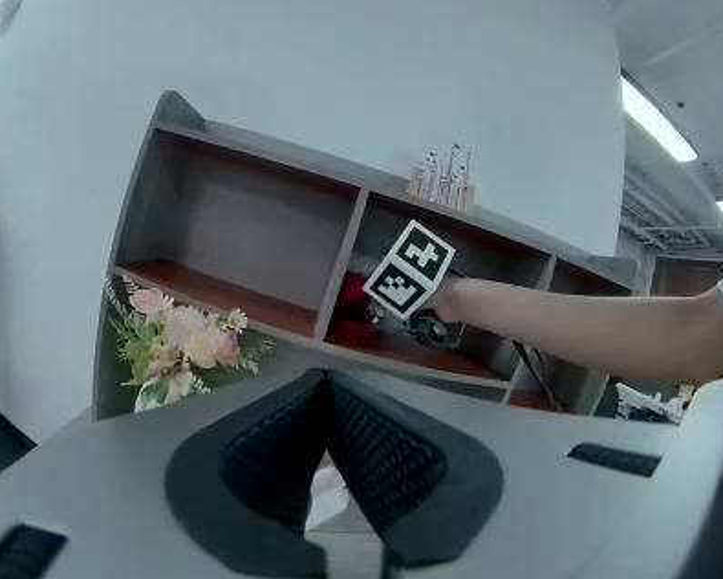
[request] how far away is point column 387, row 123 from the camera in this shot
[cm]
[reply] Roughly 44.4 cm.
[request] How far off is point column 401, row 261 from whoever took this picture? [cm]
[reply] Depth: 29.7 cm.
[request] Is point column 271, row 283 located more distant from the camera compared to point column 368, row 182? Reply YES or NO.
[reply] YES
[request] Please determine whether point column 561, row 180 is closer to the camera than point column 324, row 325. Reply YES or NO.
[reply] NO
[request] Compute the depth of point column 242, row 116 in camera coordinates. [cm]
[reply] It's 40.5 cm away.
[request] Estimate the true distance between point column 561, row 180 and point column 242, row 116. [cm]
[reply] 67.8 cm
